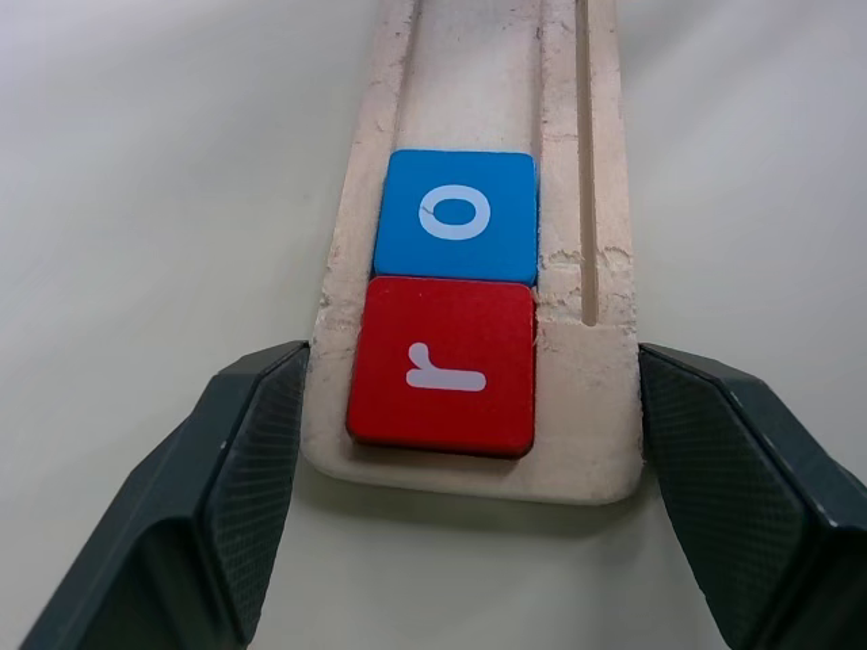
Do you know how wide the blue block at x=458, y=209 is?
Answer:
3.2 cm wide.
